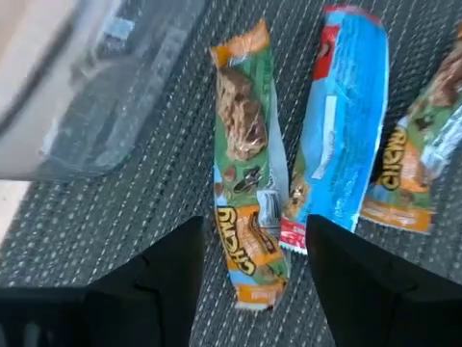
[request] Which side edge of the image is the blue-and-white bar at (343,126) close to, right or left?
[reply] Right
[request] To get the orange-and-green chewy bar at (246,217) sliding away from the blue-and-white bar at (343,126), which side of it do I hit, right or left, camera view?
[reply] Right
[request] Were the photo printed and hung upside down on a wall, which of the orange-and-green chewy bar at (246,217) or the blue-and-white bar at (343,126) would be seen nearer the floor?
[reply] The blue-and-white bar
